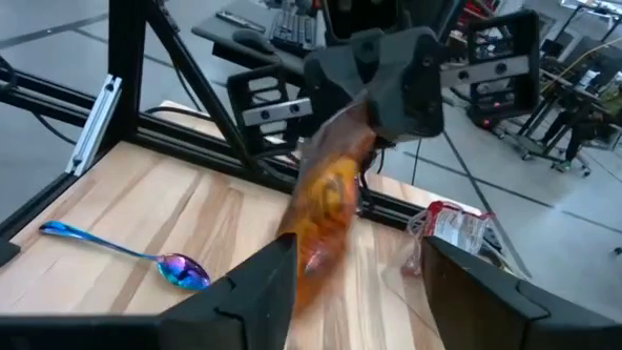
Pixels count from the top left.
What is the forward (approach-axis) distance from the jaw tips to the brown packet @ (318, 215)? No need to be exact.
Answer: 2 cm.
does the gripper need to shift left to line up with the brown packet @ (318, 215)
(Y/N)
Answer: Y.
